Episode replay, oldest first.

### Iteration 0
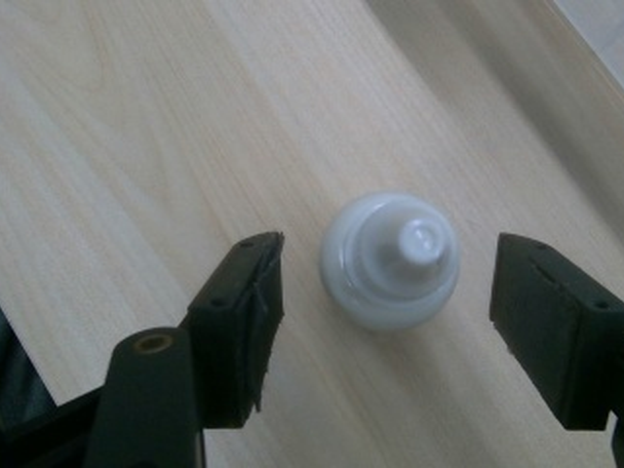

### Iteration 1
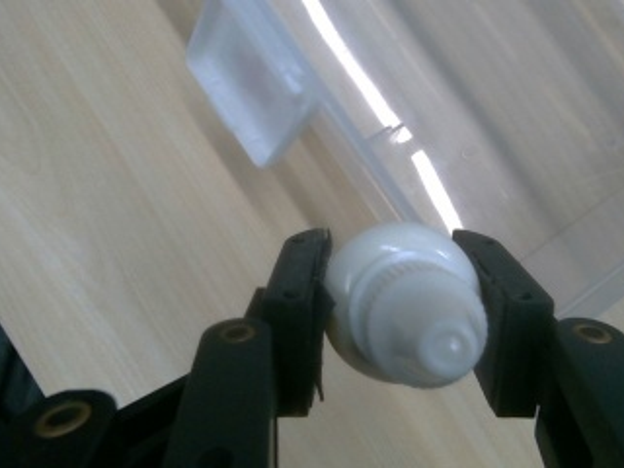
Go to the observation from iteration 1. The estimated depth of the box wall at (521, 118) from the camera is 9.9 inches.

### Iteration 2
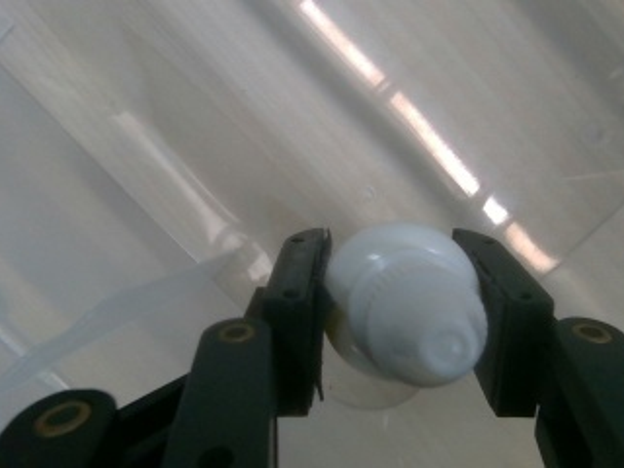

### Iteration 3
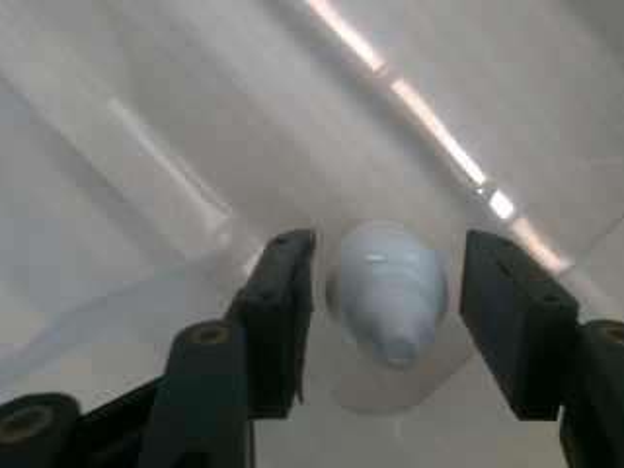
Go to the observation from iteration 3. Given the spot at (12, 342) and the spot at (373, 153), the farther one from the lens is the spot at (12, 342).
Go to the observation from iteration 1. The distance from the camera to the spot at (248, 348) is 2.6 inches.

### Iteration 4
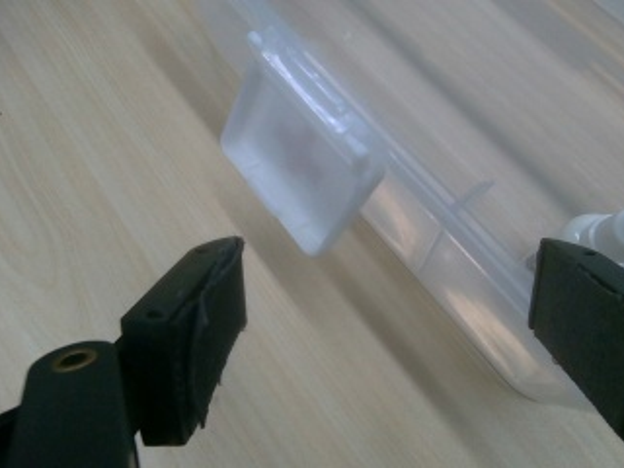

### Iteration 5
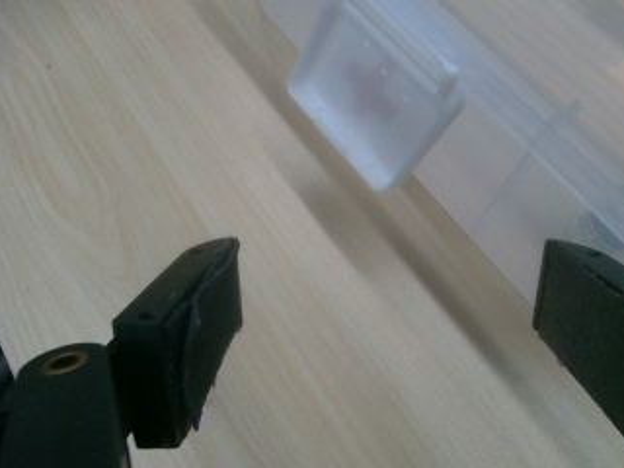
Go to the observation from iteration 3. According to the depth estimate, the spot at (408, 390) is 6.3 inches from the camera.
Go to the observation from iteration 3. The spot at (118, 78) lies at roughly 6.1 inches from the camera.
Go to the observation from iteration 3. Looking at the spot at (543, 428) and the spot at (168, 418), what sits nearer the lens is the spot at (168, 418).
